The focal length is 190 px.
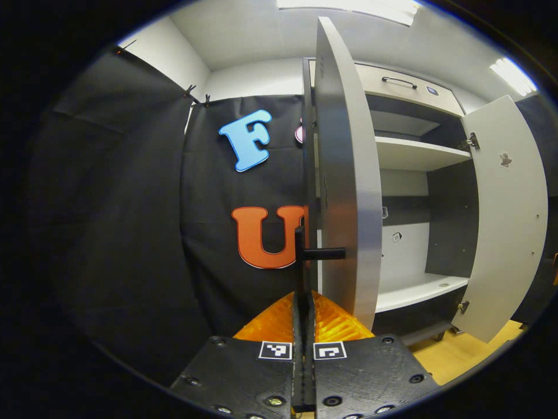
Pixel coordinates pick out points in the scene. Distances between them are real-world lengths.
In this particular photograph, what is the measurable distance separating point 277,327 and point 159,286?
0.692m

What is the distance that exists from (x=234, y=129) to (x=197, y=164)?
0.855ft

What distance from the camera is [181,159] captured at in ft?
2.593

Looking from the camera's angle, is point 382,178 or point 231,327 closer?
point 382,178

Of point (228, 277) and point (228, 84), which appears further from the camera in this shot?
point (228, 84)

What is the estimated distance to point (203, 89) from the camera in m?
0.989

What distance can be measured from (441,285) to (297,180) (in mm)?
713

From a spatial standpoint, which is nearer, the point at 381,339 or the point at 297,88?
the point at 381,339

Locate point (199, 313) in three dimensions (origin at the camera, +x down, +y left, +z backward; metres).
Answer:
(0.538, 0.399, -0.687)

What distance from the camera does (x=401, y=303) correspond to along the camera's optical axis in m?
0.318

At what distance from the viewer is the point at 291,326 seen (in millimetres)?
88

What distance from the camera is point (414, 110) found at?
348 millimetres

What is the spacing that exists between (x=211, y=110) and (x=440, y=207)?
1.189 metres

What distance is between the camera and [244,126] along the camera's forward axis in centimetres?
82.3

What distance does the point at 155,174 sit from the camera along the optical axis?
1.963 ft

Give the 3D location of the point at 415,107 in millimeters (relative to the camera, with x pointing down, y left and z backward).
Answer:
(-326, -356, -329)

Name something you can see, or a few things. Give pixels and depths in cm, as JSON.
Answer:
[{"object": "dark bar handle", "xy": [320, 254], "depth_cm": 11.9}]

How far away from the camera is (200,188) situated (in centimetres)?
78.5
